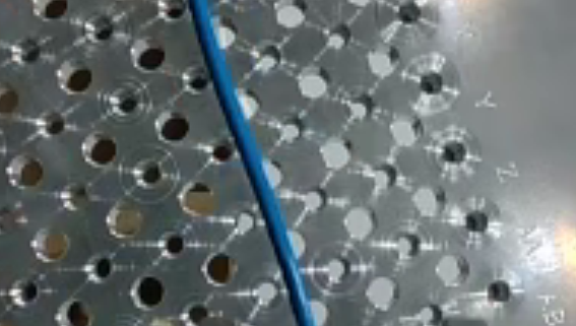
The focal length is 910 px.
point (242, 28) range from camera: 25.1 centimetres
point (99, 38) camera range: 25.5 centimetres
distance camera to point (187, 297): 24.3 centimetres
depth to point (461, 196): 24.8 centimetres
